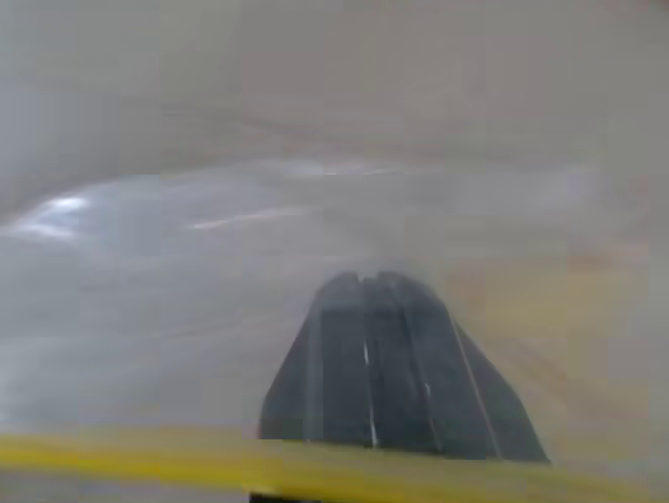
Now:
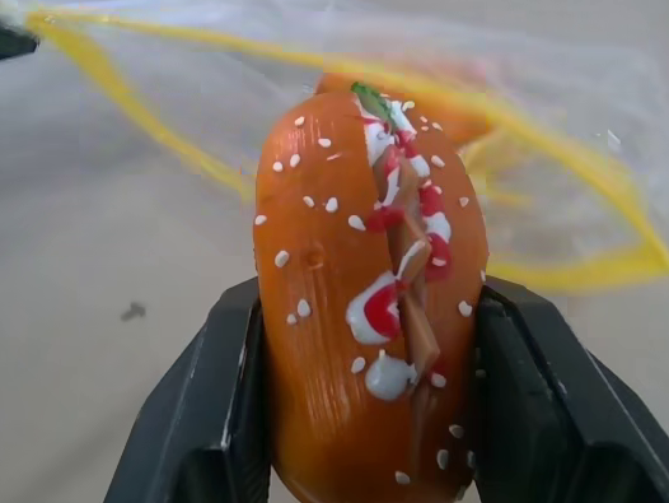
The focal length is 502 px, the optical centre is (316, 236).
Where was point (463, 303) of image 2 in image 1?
moved
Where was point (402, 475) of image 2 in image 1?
moved
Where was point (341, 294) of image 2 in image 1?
moved
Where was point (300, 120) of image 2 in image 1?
moved
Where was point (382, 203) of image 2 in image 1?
moved
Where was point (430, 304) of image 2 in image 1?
moved
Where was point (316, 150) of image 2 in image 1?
moved
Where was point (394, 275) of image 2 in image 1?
moved
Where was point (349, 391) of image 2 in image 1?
out of view
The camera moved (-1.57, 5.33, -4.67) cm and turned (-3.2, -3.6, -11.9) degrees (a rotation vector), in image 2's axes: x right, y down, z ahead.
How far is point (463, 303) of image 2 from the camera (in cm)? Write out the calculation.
Same point in image 1: it moved, so can't triangulate
Estimated depth ≈ 7.2 cm
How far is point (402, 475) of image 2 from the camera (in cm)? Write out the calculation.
Same point in image 1: it moved, so can't triangulate
Estimated depth ≈ 6.3 cm
